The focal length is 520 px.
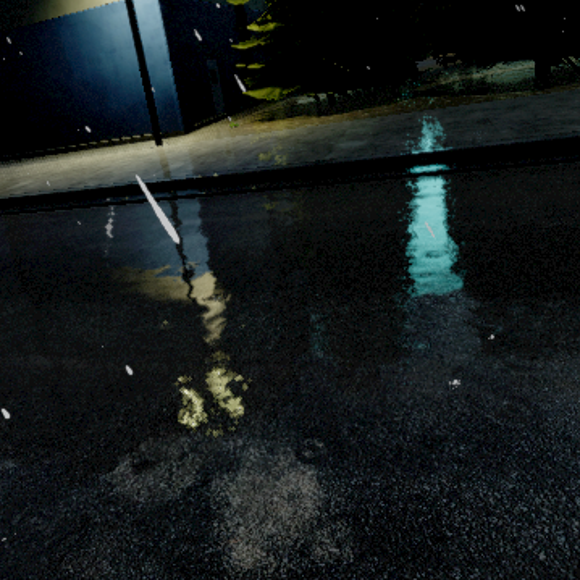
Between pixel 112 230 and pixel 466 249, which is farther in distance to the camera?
pixel 112 230

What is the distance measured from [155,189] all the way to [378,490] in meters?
7.98

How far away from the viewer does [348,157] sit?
8.75 metres

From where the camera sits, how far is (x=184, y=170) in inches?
404

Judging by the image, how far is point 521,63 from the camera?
22.9m

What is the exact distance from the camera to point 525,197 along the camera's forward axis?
6.38 m

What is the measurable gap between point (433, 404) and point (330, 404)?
59 cm

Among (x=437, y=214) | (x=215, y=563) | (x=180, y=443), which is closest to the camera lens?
(x=215, y=563)

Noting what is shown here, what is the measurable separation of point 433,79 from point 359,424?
22758mm

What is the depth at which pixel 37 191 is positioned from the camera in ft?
35.3

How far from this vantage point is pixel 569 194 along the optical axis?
247 inches

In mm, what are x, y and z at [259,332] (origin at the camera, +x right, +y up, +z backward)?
(-267, -312, -4258)

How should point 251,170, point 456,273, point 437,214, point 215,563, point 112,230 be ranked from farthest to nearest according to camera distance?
point 251,170 > point 112,230 > point 437,214 > point 456,273 > point 215,563

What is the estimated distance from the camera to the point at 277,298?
4785 mm

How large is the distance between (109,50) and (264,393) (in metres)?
18.8

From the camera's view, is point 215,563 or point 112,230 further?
point 112,230

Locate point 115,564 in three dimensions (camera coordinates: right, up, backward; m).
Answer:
(-0.80, -1.22, -2.48)

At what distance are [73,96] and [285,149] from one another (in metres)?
13.0

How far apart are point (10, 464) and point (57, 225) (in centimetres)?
638

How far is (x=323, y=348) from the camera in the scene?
392cm

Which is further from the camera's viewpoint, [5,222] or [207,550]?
[5,222]

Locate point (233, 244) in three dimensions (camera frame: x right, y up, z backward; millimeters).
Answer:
(-714, 578, -6319)

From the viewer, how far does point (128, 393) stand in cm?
369
